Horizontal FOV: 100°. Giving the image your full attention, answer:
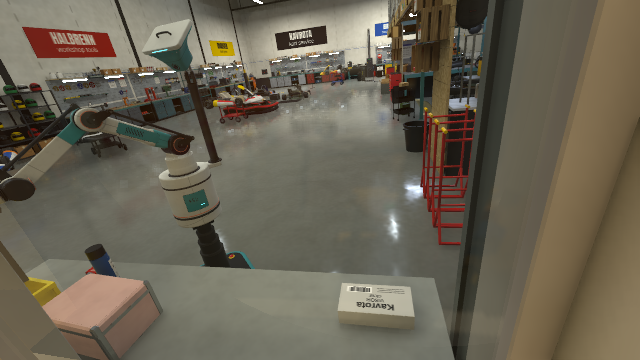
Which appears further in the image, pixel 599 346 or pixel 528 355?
pixel 528 355

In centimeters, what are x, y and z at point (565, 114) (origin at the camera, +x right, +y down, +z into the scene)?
(15.5, -4.1, 16.9)

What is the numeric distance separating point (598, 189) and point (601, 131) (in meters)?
0.04

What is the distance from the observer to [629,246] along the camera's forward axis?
0.17m

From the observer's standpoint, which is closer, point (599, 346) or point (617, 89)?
point (617, 89)

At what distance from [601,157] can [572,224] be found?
0.168ft

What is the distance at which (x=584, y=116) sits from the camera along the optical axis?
16.3 cm

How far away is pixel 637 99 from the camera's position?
0.15m

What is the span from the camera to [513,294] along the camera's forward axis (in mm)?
244

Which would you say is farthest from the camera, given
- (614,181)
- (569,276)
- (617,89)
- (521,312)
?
(521,312)

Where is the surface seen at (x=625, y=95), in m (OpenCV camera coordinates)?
(0.177, -0.049, 0.155)

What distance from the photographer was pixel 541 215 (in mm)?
198

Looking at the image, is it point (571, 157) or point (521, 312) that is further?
point (521, 312)

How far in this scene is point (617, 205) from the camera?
174mm

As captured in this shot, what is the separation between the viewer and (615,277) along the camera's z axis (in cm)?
17.7

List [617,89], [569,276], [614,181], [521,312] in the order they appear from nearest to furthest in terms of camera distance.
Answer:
1. [617,89]
2. [614,181]
3. [569,276]
4. [521,312]

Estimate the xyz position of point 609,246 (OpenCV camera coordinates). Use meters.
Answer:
(0.196, 0.045, 0.181)

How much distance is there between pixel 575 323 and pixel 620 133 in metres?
0.15

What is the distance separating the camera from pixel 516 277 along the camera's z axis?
9.34 inches

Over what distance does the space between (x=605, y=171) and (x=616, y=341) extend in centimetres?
11.4

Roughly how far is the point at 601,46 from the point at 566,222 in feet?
0.38

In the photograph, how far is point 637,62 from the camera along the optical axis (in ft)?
0.48

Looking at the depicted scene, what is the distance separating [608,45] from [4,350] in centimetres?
94.0
